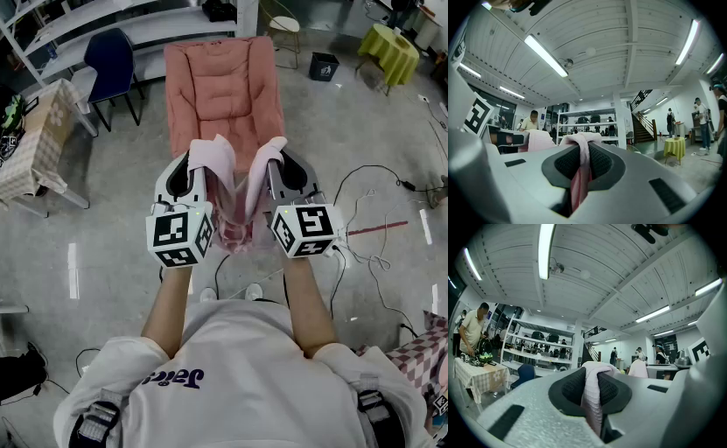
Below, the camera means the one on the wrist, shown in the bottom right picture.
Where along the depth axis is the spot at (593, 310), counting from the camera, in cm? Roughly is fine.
about 237cm
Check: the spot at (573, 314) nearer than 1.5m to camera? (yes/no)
no
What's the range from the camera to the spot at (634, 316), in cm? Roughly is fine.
about 232cm
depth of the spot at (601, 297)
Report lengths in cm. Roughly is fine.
about 176cm
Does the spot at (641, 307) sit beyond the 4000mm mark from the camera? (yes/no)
no
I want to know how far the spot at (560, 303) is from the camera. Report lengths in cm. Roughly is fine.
about 214cm
